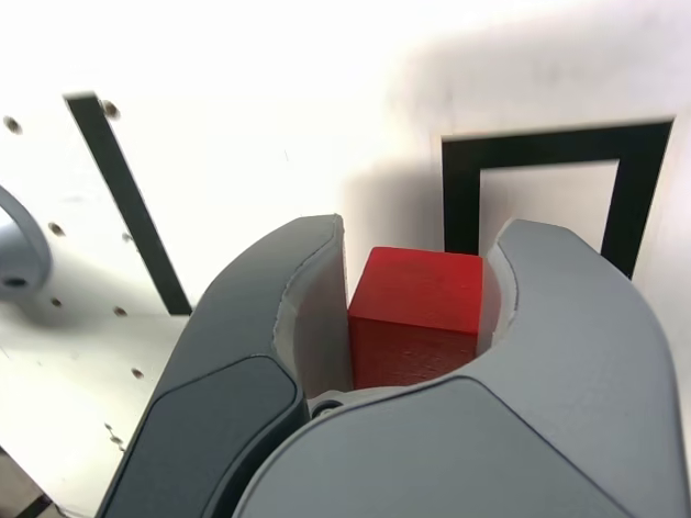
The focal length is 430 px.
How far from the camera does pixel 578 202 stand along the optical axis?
0.685ft

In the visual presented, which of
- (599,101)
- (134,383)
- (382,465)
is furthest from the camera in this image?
(134,383)

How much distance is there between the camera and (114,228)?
0.868 ft

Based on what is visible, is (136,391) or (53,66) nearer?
(53,66)

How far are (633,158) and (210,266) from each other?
23.4cm

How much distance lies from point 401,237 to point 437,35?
0.329ft

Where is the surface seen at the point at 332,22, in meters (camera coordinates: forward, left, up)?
(0.182, 0.006, 0.101)

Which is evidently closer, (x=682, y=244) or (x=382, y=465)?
(x=382, y=465)

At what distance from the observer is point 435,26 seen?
17.7cm

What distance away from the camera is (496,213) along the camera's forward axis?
0.219 metres

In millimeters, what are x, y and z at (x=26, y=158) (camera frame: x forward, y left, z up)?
(246, 185, 58)

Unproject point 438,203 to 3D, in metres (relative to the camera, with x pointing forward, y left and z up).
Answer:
(0.221, -0.048, 0.029)

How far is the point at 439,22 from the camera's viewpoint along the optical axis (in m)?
0.176

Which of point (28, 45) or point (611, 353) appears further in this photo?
point (28, 45)

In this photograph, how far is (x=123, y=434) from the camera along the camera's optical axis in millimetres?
401

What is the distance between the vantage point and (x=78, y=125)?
0.229 metres

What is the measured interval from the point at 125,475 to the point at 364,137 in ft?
0.584

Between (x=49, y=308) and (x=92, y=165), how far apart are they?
141 mm

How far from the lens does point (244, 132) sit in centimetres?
21.6

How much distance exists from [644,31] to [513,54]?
4.8 cm

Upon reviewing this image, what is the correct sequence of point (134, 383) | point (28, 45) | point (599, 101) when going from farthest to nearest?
point (134, 383) → point (28, 45) → point (599, 101)

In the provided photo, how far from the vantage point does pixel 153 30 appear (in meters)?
0.196

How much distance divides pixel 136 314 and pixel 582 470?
0.310m
